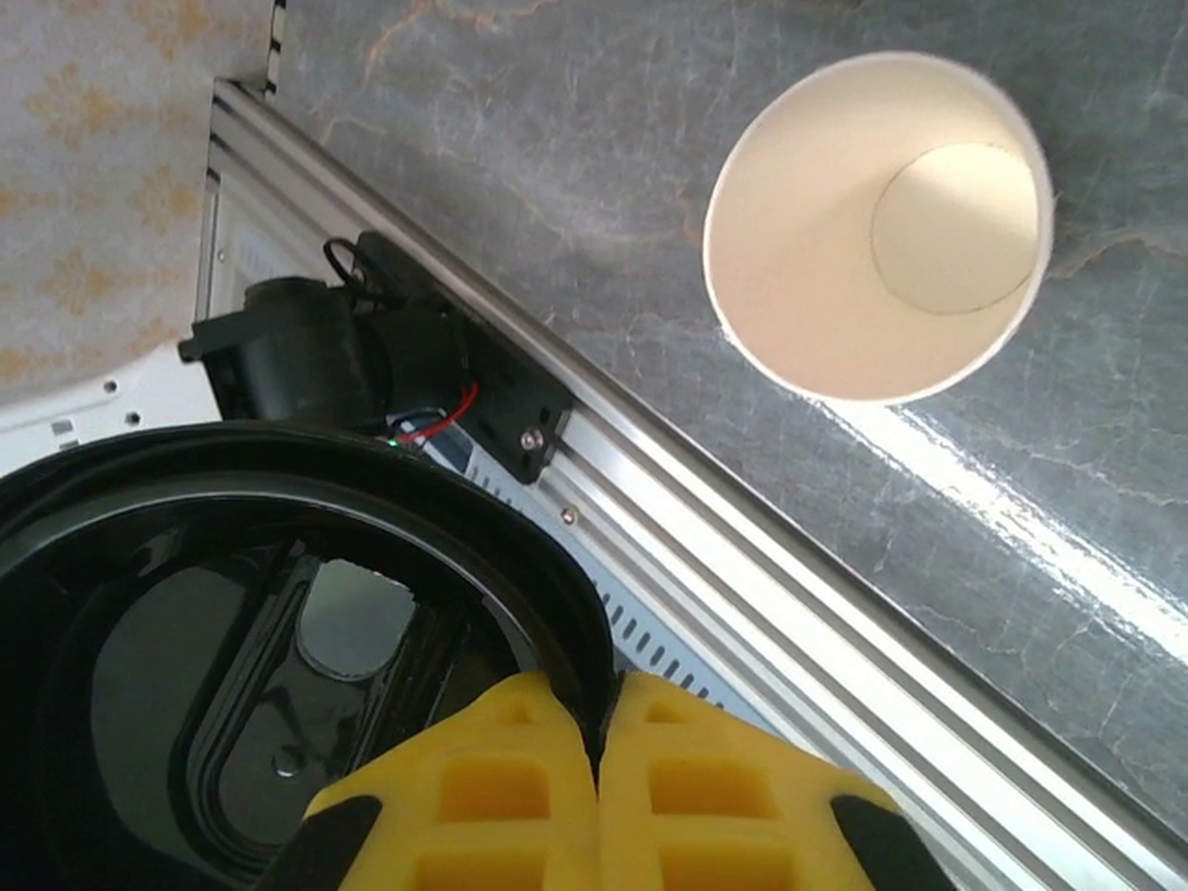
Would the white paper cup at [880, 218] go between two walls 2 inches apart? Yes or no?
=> No
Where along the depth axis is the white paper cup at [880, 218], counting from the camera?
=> ~0.279 meters
